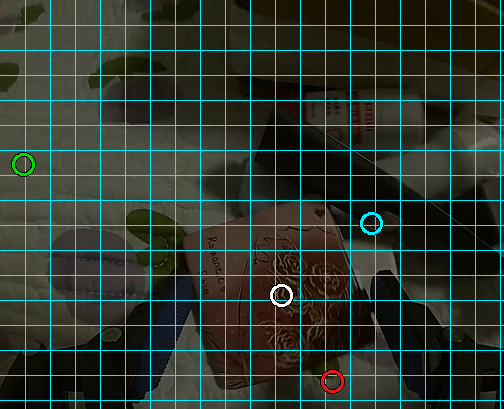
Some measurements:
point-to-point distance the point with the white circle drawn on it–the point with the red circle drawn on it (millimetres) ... 53
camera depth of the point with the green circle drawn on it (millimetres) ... 125
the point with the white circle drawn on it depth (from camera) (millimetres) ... 112
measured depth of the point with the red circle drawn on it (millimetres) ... 119
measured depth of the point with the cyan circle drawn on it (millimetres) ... 132
